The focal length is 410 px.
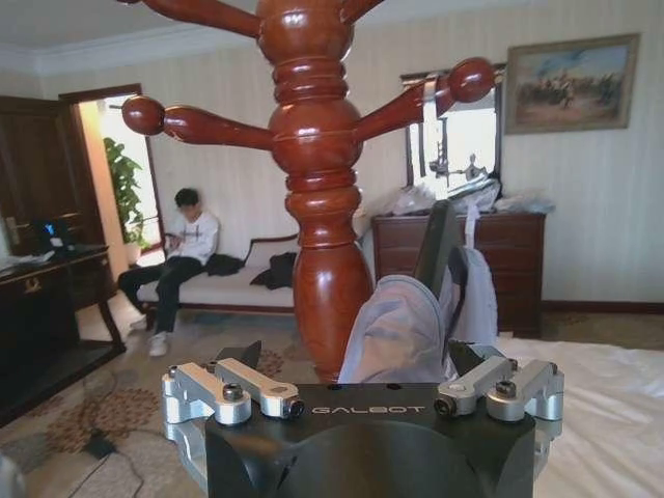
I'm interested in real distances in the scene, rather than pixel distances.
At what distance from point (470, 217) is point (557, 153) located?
0.93m

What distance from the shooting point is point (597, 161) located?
2.99m

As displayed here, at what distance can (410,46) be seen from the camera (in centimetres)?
311.6

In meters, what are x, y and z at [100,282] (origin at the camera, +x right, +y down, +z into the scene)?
(-1.697, 0.209, 2.945)

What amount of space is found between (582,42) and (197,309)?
3466 mm

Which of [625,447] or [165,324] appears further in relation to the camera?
[165,324]

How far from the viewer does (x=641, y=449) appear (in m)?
0.96

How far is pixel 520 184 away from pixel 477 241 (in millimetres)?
703

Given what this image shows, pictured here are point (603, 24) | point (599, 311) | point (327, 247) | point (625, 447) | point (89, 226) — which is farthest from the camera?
point (89, 226)

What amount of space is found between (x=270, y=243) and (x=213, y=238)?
533 millimetres

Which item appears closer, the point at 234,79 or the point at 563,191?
the point at 563,191

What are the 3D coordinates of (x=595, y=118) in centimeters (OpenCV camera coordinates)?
(187.4, -97.2, 291.5)

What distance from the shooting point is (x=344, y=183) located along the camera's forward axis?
1.194 ft

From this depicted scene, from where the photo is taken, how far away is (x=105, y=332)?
137.01 inches

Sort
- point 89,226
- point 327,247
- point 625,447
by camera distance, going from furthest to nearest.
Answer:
point 89,226 → point 625,447 → point 327,247

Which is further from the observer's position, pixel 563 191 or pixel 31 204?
pixel 31 204

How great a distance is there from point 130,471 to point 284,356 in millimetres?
1203

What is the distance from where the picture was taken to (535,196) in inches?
111.30

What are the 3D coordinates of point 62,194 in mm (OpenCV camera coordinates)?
(-2618, -573, 3911)

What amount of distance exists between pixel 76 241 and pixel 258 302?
2215 mm

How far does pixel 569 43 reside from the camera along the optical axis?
2.84 meters

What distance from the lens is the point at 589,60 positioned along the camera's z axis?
283.6 cm

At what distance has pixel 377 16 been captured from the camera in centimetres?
310.6
